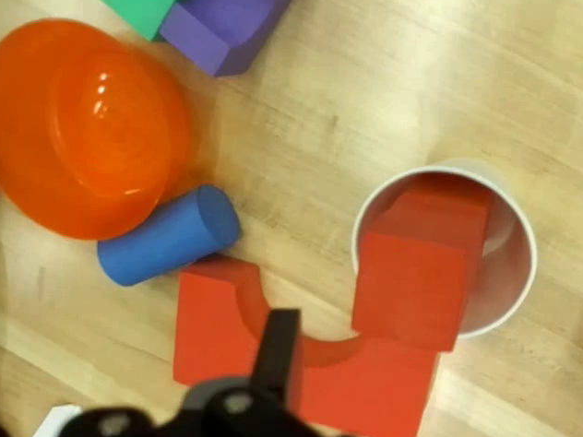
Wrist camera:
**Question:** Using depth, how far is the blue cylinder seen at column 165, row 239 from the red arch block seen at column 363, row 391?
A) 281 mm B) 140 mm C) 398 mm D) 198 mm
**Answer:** B) 140 mm

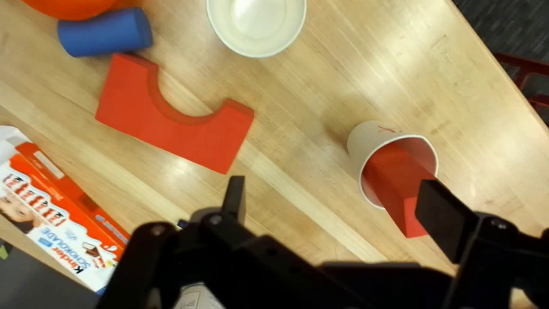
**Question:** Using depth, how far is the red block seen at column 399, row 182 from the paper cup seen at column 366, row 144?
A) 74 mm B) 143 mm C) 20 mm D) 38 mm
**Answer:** A) 74 mm

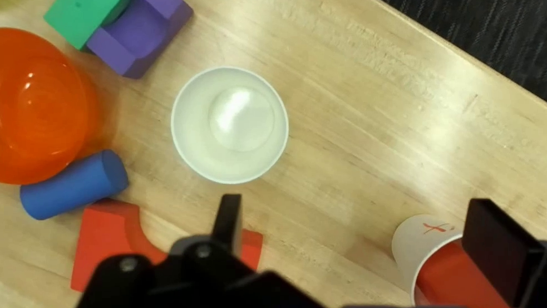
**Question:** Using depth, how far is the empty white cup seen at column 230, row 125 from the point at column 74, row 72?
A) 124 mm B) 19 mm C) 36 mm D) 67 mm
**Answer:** A) 124 mm

